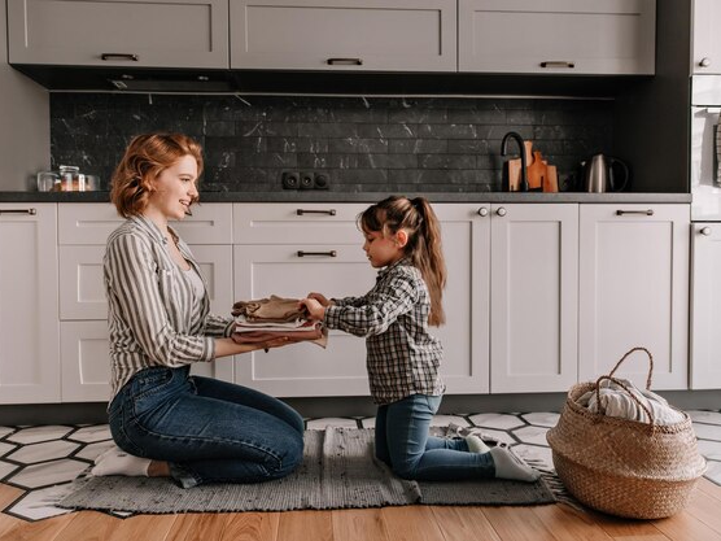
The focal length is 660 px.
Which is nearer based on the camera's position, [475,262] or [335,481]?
[335,481]

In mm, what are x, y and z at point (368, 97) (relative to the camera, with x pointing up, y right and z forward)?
(850, 41, 3244)

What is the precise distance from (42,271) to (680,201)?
2525mm

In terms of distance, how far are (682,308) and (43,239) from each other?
2.54m

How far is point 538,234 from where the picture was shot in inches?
104

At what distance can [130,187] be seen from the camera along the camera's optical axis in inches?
71.2

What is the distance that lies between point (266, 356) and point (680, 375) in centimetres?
169

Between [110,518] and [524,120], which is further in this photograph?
[524,120]

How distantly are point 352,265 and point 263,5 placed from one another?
116 cm

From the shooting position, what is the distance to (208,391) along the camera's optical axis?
6.71ft

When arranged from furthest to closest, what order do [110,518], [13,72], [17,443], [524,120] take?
1. [524,120]
2. [13,72]
3. [17,443]
4. [110,518]

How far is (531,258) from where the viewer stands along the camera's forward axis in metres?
2.66

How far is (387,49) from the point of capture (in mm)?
2813

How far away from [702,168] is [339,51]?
1578 millimetres

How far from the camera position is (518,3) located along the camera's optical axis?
112 inches

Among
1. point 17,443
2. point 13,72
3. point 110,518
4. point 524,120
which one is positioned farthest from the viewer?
point 524,120

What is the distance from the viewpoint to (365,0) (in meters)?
2.78

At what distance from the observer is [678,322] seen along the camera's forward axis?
8.86 ft

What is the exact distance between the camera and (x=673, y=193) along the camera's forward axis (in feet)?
8.77

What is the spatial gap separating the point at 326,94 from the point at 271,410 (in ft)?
5.71

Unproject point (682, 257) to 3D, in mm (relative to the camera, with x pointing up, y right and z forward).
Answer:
(53, 1312, 2688)

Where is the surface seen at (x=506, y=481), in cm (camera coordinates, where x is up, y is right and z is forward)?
(-60, 42, 188)

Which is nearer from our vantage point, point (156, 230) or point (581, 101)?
point (156, 230)
